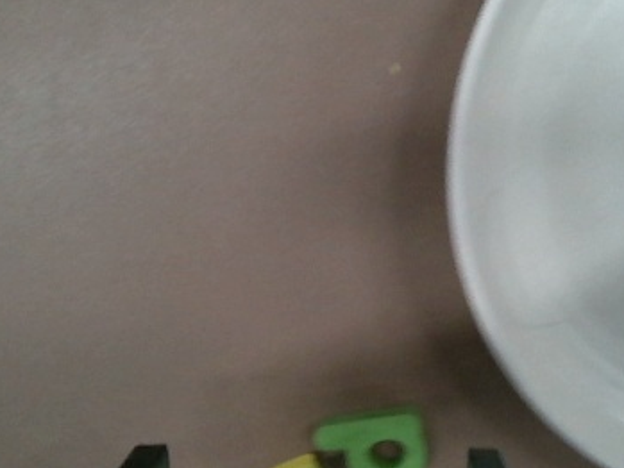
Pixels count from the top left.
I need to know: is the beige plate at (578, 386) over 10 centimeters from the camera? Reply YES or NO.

YES

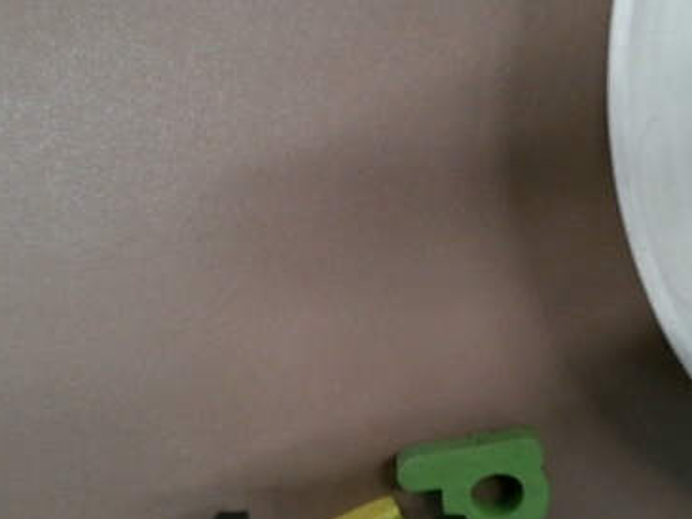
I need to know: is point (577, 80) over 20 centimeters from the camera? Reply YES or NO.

NO

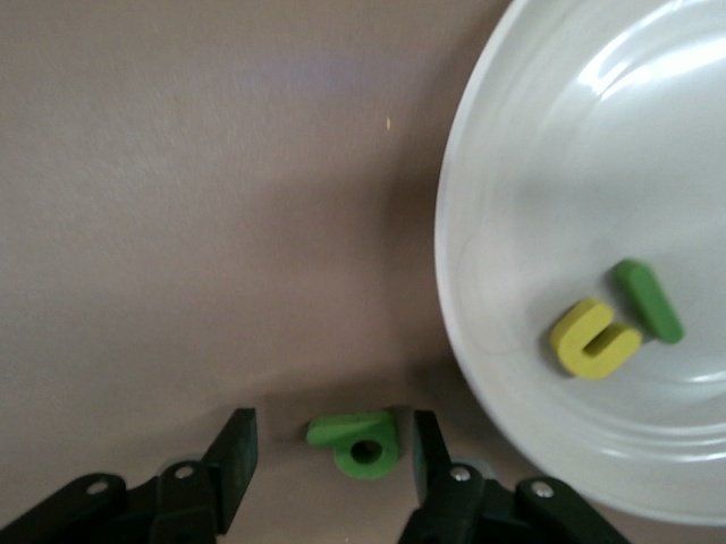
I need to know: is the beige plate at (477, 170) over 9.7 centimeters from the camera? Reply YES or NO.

YES

